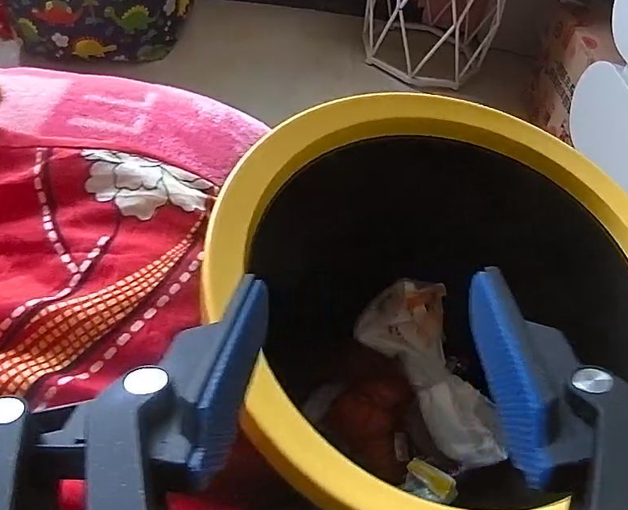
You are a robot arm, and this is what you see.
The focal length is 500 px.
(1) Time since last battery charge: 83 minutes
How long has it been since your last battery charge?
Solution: 83 minutes
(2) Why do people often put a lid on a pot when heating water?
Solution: A lid keeps the heat in, so the water boils sooner.
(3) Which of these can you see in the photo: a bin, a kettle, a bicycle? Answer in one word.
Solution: Bin
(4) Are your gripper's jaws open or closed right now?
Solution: They are open.
(5) Say how far the yellow wrapper at (429, 482) is from the surface at (506, 70). In cm, please.
Solution: 127.3 cm
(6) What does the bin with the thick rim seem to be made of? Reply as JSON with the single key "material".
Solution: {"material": "plastic"}
